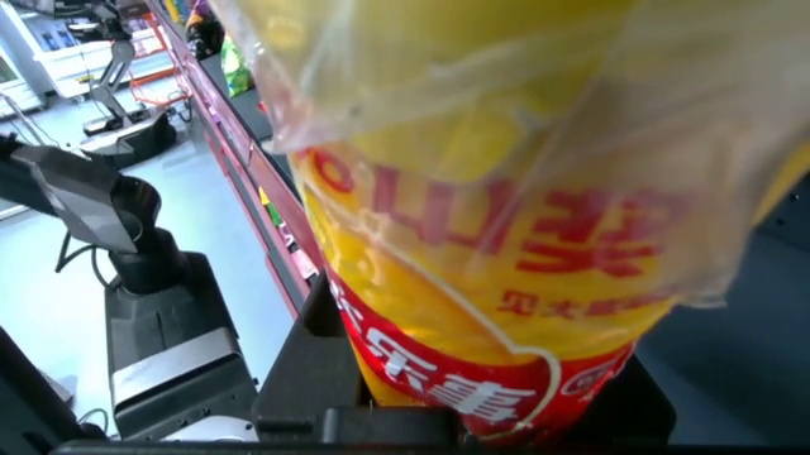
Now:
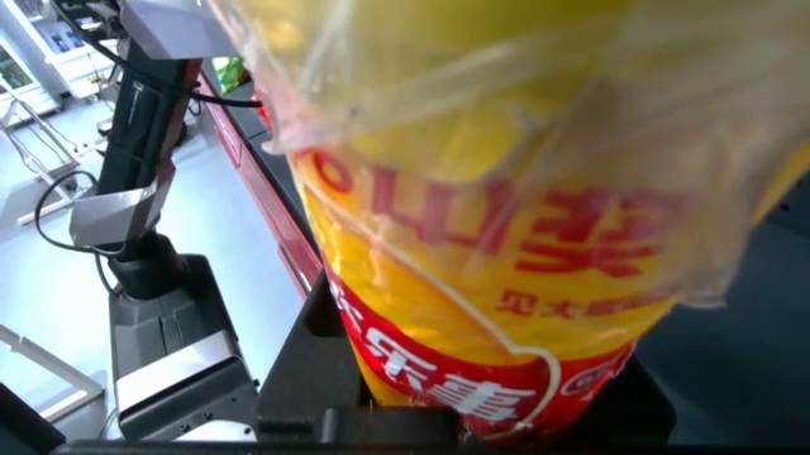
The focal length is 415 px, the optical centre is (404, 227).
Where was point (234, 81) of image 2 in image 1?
[243, 85]
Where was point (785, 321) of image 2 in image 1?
[786, 323]
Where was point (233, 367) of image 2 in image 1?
[233, 363]
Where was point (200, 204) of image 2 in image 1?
[187, 209]
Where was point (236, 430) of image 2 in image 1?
[236, 426]
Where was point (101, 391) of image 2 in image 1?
[70, 397]
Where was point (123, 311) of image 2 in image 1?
[120, 305]
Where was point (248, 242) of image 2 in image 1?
[235, 249]
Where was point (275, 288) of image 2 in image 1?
[260, 297]
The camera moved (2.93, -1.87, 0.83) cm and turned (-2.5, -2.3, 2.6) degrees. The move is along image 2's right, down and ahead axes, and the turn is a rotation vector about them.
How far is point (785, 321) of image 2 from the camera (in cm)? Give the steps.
Same point in image 1: (786, 323)
Lens distortion: small
Without the rotation = (786, 323) rotated by (2.5, 2.3, -2.6) degrees = (818, 289)
Shift in x = 818 - 785 = 33 px
Pixels from centre = 818 - 404 = 414 px
Depth = (focal length · move right - pixels from centre · move ahead) / shift = (415 · 2.93 - 414 · 0.83) / 33 = (1215.95 - 343.62) / 33 = 872.33 / 33 = 26.4 cm
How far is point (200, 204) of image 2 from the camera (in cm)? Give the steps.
Same point in image 1: (187, 209)
Lens distortion: small
Without the rotation = (187, 209) rotated by (2.5, 2.3, -2.6) degrees = (206, 201)
Shift in x = 206 - 200 = 6 px, too small to triangulate
Depth by eye ≈ 229.1 cm
